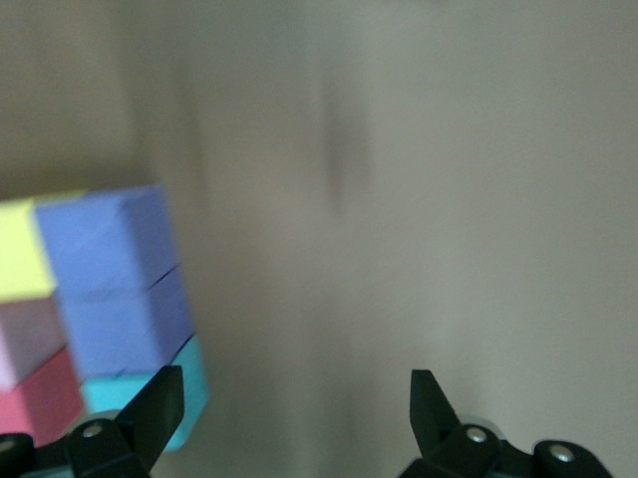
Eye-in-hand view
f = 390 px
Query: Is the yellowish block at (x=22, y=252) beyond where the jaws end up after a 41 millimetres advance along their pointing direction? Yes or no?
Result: yes
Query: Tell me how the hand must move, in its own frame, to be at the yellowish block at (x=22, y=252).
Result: 183 millimetres left / 49 millimetres up / 86 millimetres forward
